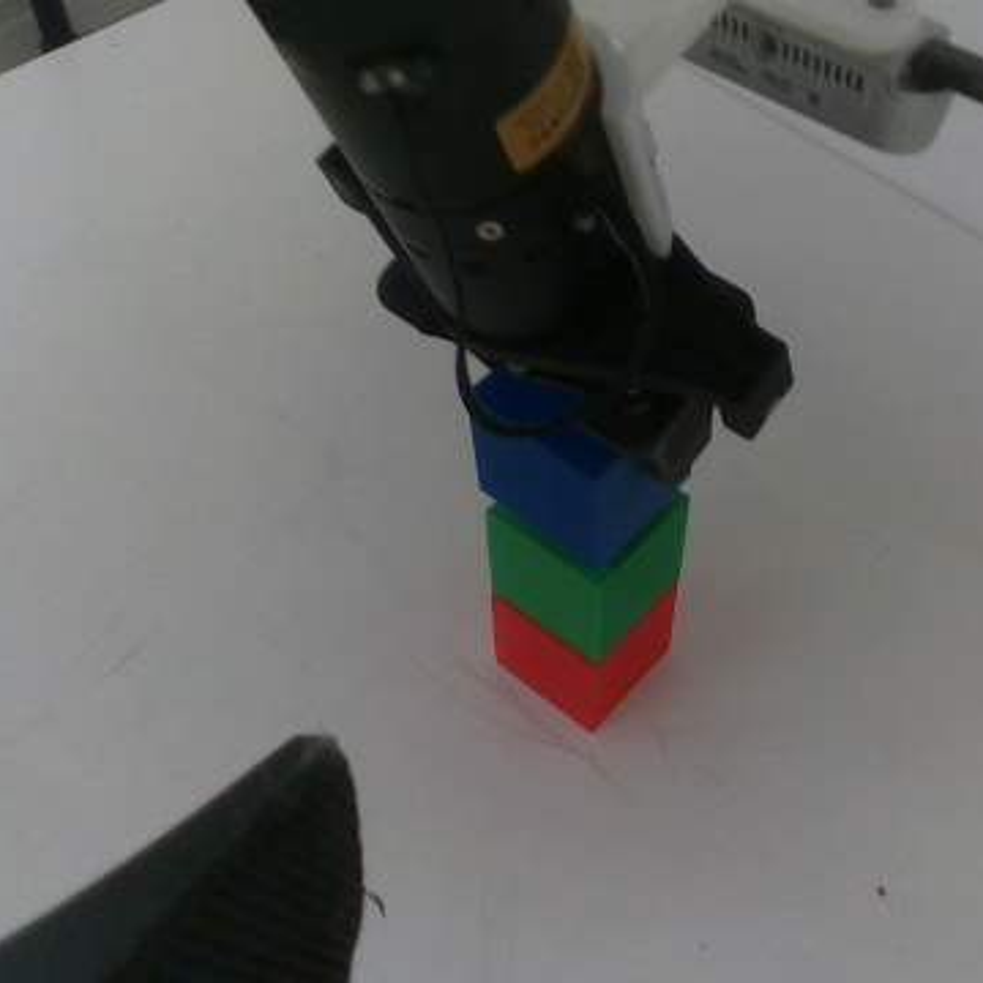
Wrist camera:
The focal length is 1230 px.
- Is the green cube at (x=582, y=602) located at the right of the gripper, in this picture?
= nope
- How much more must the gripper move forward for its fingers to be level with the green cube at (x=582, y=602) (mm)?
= 267
